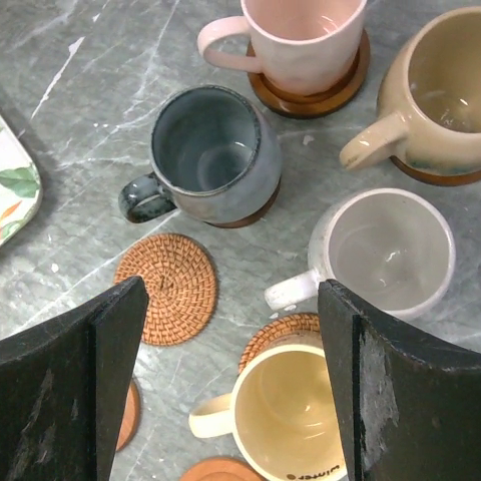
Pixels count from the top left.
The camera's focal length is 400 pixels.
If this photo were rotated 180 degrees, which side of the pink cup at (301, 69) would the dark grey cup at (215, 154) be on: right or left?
Right.

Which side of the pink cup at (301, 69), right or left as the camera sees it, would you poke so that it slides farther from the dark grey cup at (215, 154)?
Left.

